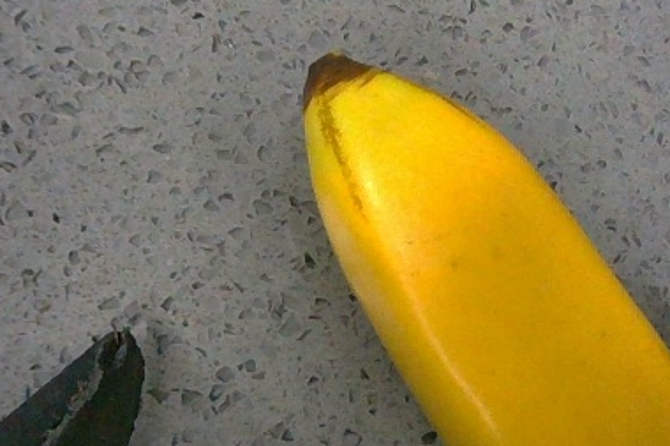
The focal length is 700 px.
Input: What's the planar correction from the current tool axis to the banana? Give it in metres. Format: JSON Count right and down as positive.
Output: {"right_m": 0.016, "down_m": -0.004}
